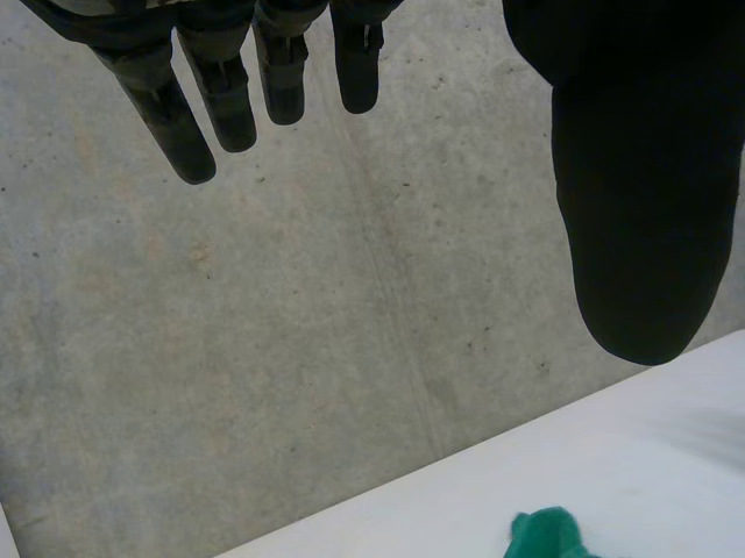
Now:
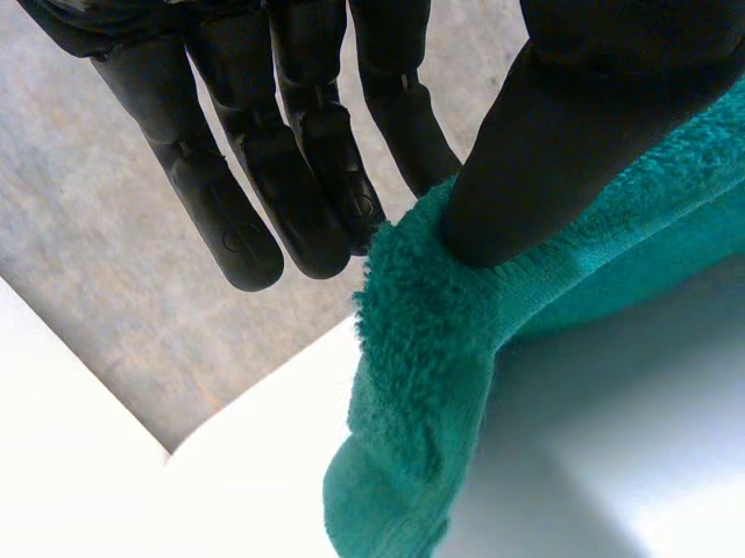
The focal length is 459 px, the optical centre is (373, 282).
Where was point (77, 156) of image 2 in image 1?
[91, 318]
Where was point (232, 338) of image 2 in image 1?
[163, 521]
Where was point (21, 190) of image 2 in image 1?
[28, 334]
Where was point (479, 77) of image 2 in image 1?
[458, 340]
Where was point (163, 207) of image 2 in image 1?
[148, 381]
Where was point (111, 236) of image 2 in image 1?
[89, 395]
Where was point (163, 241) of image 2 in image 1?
[136, 411]
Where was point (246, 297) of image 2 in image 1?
[192, 483]
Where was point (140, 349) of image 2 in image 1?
[68, 510]
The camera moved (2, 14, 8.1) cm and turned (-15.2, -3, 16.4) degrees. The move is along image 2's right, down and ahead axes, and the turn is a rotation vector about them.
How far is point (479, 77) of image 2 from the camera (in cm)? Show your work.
Match in image 1: (458, 340)
Lens distortion: small
With the camera's turn undone = (458, 340) rotated by (15.2, 3, -16.4) degrees = (479, 189)
Disparity in y = 189 − 77 = 112 px
Pixels from centre = 189 − 282 = -93 px
Depth = (focal length × move down − pixels from centre × move ahead) ÷ disparity = (459 × 14 − (-93) × 8.1) ÷ 112 = (6426 − (-753.3)) ÷ 112 = 7179.3 ÷ 112 = 64.1 cm
